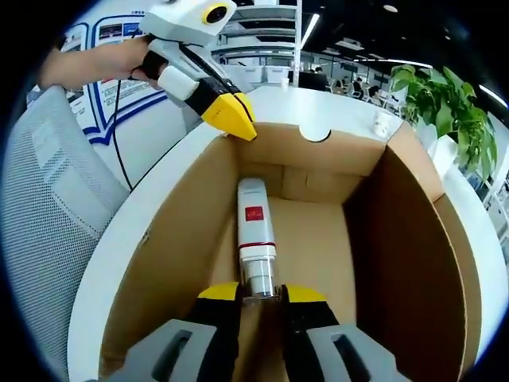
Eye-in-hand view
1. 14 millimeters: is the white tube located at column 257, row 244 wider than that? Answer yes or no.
Yes
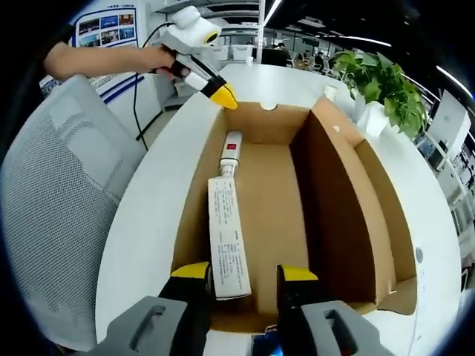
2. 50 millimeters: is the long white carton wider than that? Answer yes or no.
No
